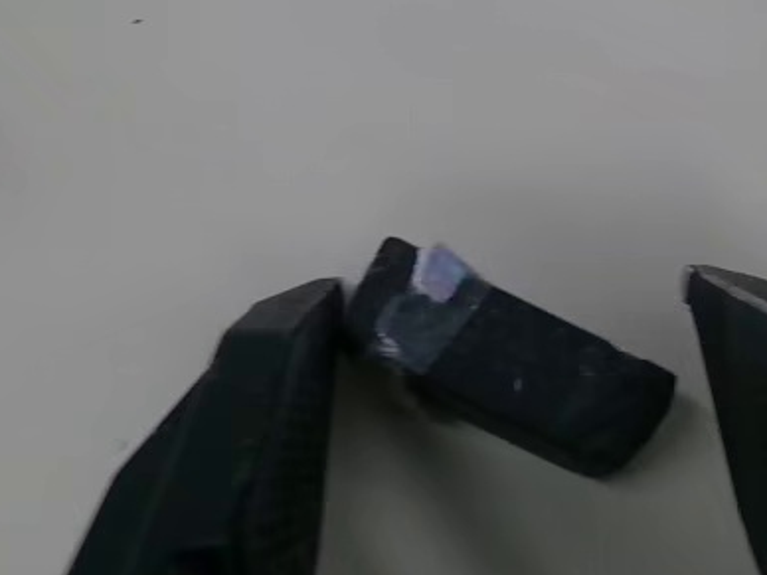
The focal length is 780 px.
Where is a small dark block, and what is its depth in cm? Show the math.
Position in the image: (514, 358)
Edges: (361, 283), (648, 442)
Size in the image = √((648 − 361)² + (442 − 283)²) = 328 px
Actual size ≈ 3.8 cm
Depth = focal length × actual size ÷ size in the image = 780 × 3.8 ÷ 328 = 9.0 cm
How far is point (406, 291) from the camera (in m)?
0.092
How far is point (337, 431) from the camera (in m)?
0.094
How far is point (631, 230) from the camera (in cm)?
10.8
